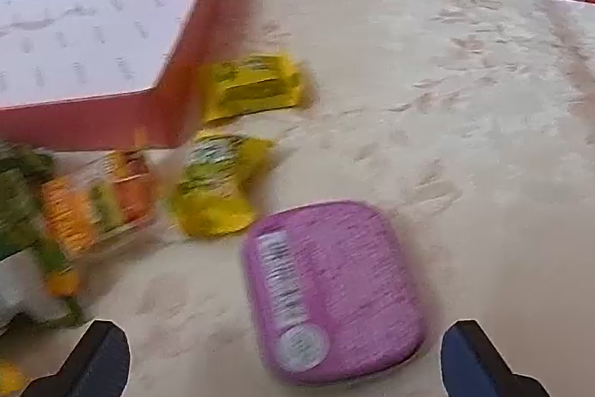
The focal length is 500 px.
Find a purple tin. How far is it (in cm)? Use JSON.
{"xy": [335, 292], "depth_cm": 13.8}
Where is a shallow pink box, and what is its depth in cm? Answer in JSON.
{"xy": [16, 128], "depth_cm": 19.4}
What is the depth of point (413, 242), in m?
0.166
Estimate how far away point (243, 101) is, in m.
0.209
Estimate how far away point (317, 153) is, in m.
0.197
